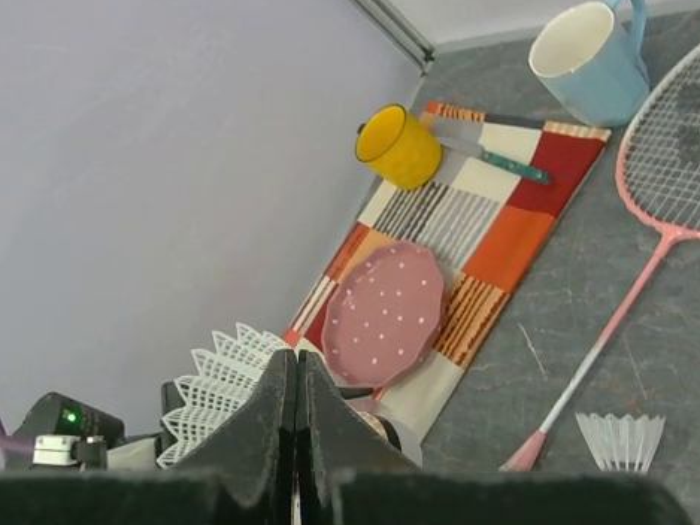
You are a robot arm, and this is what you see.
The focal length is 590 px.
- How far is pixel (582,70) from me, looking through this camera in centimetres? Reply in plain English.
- It's roughly 55.2 cm from the lens.
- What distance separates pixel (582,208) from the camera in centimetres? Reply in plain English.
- That's 61.1 cm.
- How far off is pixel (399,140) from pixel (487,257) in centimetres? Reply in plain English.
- approx 19.0 cm
